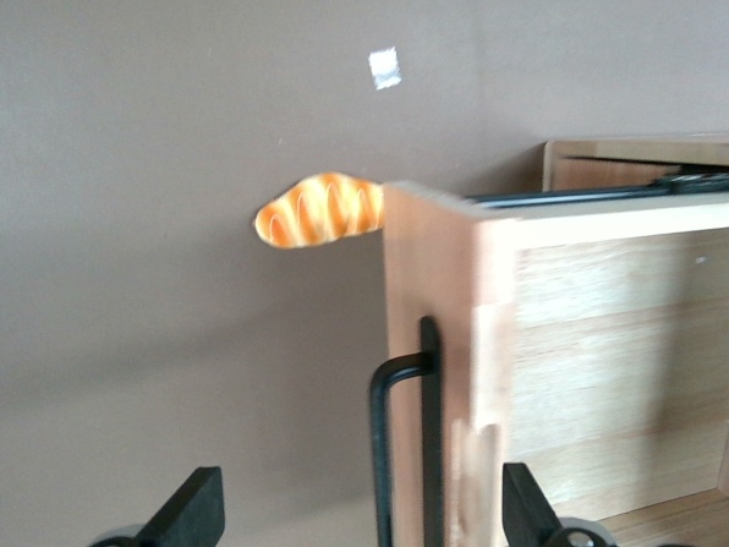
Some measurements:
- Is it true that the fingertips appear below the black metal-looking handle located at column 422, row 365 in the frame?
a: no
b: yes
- b
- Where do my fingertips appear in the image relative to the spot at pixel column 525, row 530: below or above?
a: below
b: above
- b
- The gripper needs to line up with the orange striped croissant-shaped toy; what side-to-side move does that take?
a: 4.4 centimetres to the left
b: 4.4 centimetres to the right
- a
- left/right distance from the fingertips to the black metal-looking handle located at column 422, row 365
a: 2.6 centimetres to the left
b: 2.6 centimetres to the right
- b
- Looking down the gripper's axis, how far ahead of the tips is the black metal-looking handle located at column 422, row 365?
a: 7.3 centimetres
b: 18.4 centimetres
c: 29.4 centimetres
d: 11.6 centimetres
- a
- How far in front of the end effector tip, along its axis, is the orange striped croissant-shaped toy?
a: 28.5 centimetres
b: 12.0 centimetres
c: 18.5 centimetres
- a
